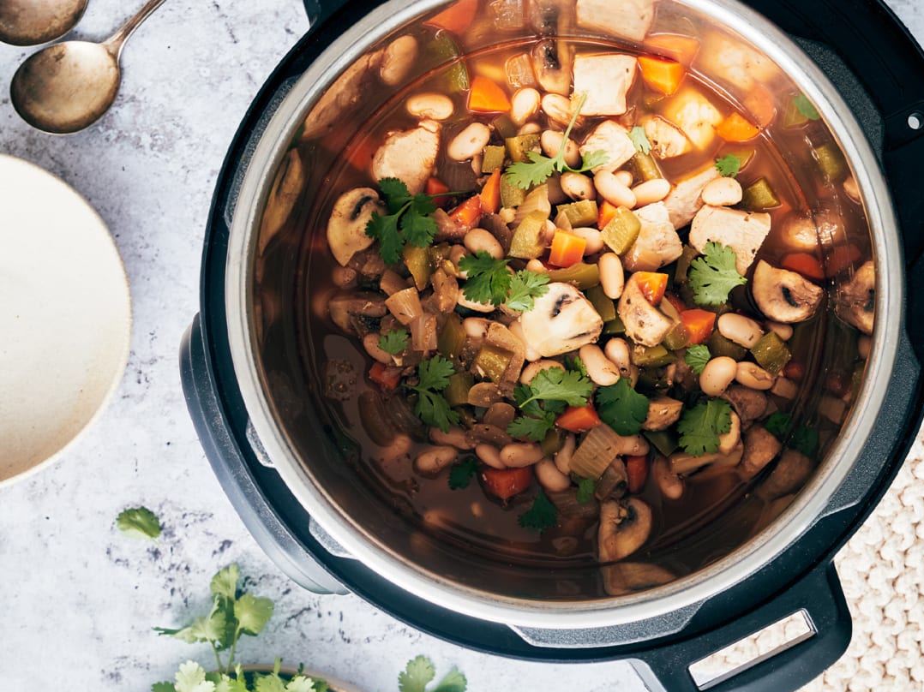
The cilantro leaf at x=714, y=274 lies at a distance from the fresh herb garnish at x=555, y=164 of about 76 millimetres.
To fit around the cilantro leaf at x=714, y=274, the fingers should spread 22 millimetres.
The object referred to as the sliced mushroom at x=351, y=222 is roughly 31 millimetres long.
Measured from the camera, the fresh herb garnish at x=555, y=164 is 534 millimetres away.
